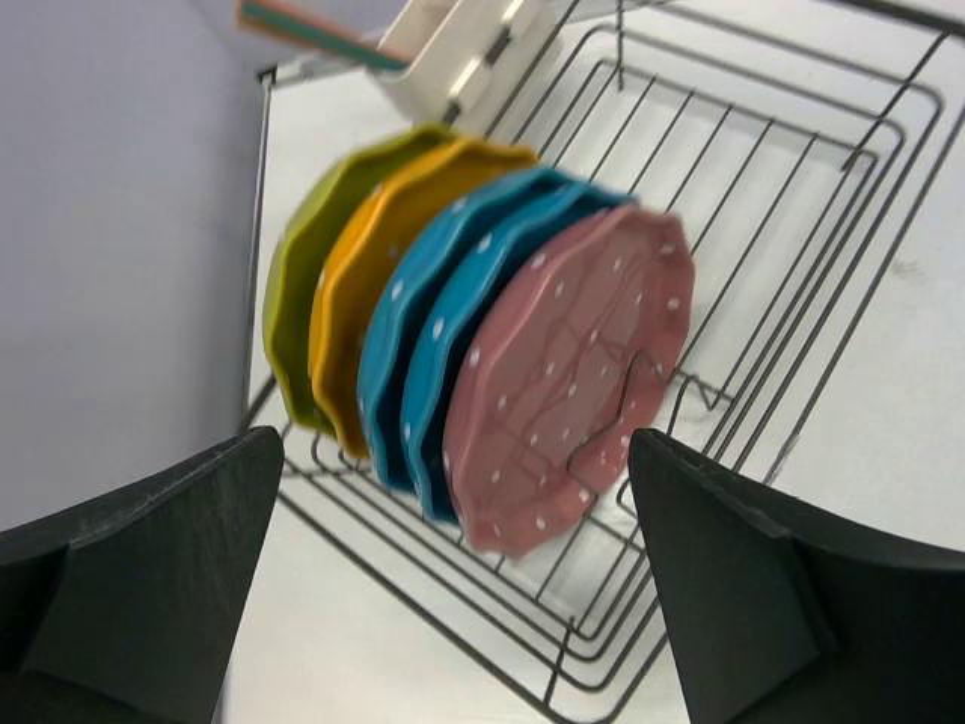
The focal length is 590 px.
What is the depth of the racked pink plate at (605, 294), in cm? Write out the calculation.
Actual size ≈ 17.4 cm
Edge pixels: (468, 534), (663, 215)
Size in pixels = √((663 − 468)² + (534 − 215)²) = 374 px
Distance from the camera = focal length × actual size / size in pixels = 590 × 17.4 / 374 = 27.4 cm
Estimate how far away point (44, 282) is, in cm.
35.3
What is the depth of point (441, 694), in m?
0.381
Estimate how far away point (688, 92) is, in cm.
44.5
